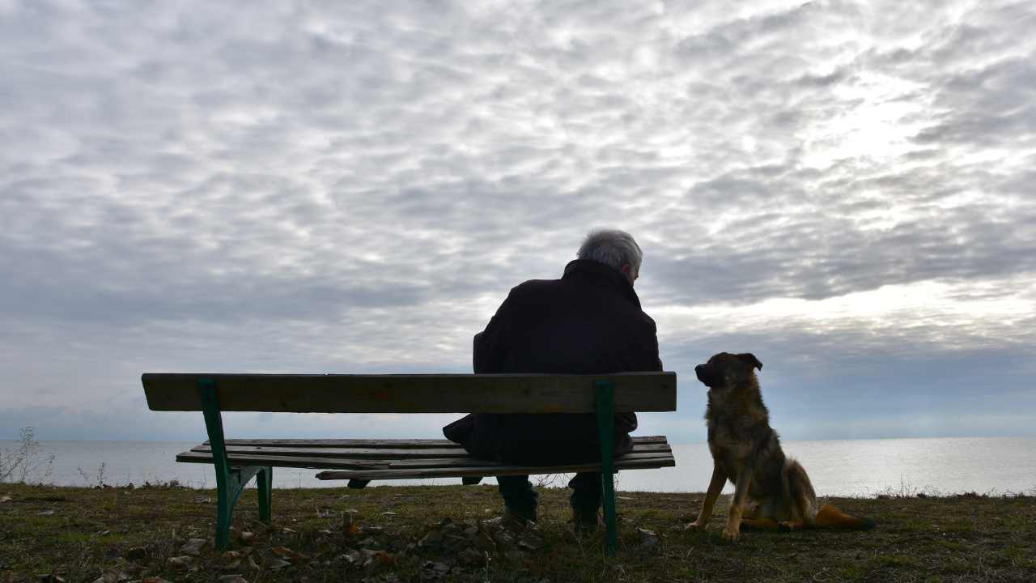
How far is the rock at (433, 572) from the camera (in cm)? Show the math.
Endpoints: (421, 568), (451, 570)
Physical span ~ 17.2 cm
Span in the image = sqrt((451 - 421)**2 + (570 - 568)**2) = 30 px
Focal length ~ 760 px
Depth = focal length * physical span / span in the image = 760 * 17.2 / 30 = 435.7 cm
